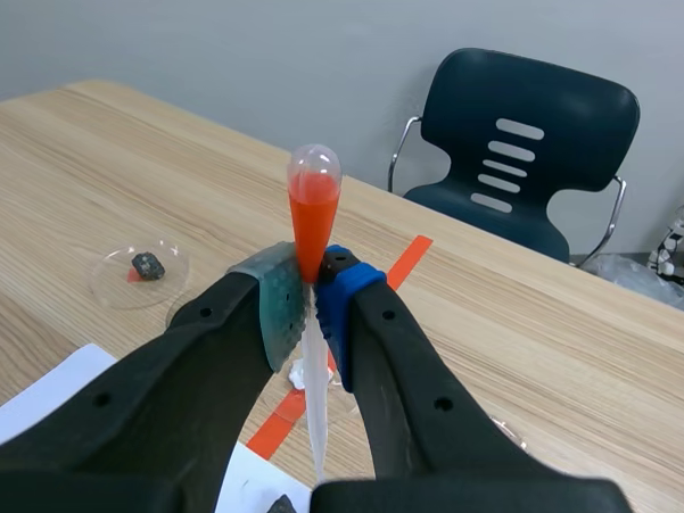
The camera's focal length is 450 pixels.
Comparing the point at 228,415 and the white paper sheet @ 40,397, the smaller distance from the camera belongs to the point at 228,415.
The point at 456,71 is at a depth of thirty-seven inches.
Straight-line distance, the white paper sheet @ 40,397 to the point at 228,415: thirteen inches.
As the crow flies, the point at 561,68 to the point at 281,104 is twenty-five inches.
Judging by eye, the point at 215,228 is twenty inches from the camera.
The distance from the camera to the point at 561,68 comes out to thirty-six inches.
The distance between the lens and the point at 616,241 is sixty-three inches.
